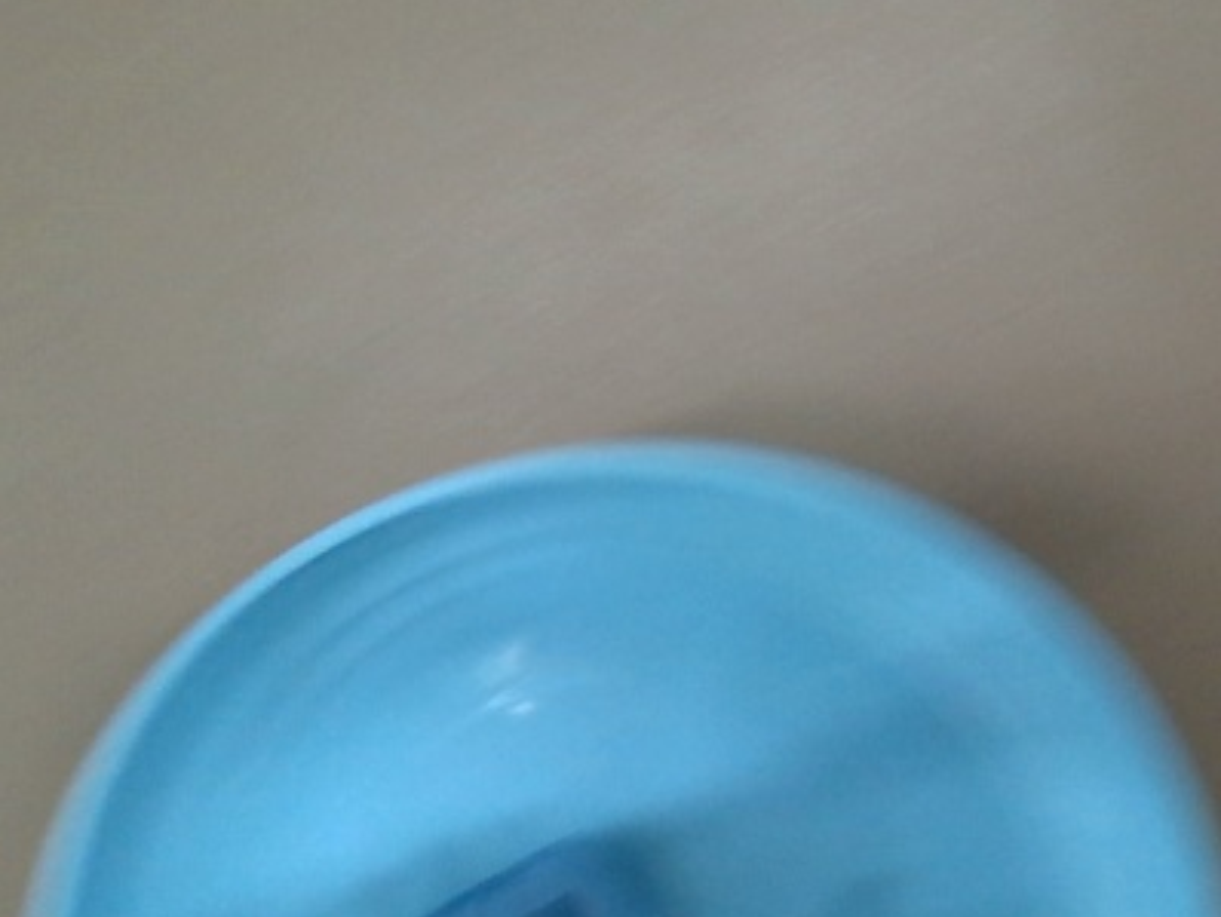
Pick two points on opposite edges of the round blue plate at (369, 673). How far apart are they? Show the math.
Physical span ≈ 20.5 cm
Edge pixels: (47, 849), (1216, 849)
Apparent span = 1216 - 47 = 1169 px
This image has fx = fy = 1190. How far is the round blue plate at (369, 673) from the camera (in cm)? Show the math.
Distance from the camera = focal length × physical span / apparent span = 1190 × 20.5 / 1169 = 20.9 cm
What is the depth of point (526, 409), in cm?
20.9
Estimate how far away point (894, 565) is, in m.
0.199
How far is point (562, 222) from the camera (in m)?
0.206
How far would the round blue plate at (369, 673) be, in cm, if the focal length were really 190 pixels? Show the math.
Distance from the camera = focal length × physical span / apparent span = 190 × 20.5 / 1169 = 3.3 cm
